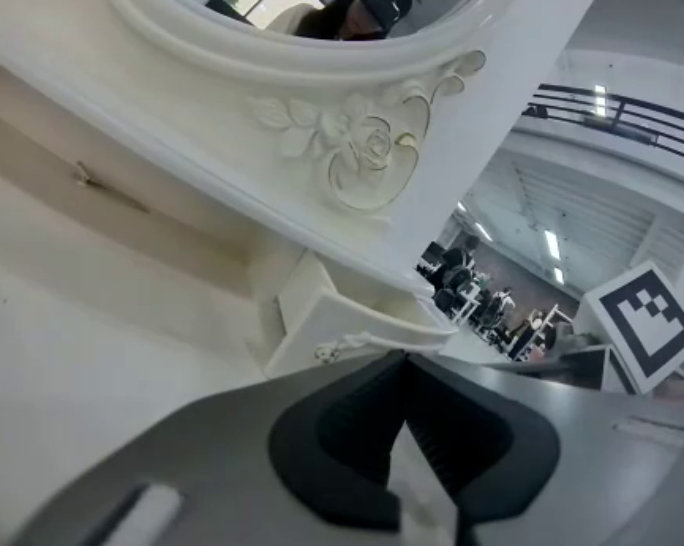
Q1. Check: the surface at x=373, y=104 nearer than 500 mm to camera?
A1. Yes.

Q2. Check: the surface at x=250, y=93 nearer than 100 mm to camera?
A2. No.

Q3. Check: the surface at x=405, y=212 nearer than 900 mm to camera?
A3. Yes.

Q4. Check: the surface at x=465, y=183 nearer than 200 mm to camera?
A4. No.

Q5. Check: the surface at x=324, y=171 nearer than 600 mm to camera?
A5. Yes.

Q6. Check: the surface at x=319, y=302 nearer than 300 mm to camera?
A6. Yes.

